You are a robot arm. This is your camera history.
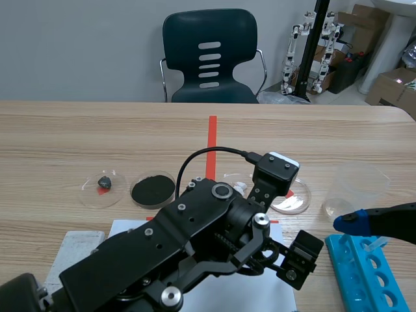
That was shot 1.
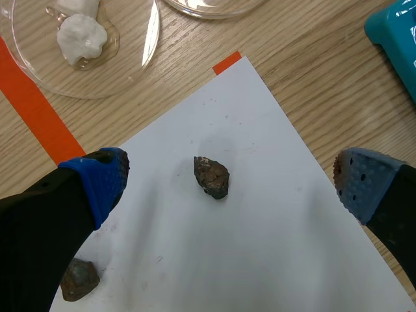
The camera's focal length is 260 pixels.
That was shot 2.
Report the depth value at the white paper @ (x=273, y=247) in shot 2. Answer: approximately 16.5 centimetres
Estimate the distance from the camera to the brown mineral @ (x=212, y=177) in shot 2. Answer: approximately 14.4 centimetres
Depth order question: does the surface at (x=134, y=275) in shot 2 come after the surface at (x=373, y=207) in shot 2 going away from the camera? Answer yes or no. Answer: yes
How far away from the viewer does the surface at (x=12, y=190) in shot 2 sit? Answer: approximately 16.2 centimetres
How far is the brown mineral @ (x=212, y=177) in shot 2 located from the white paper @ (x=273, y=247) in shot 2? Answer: approximately 6.4 centimetres
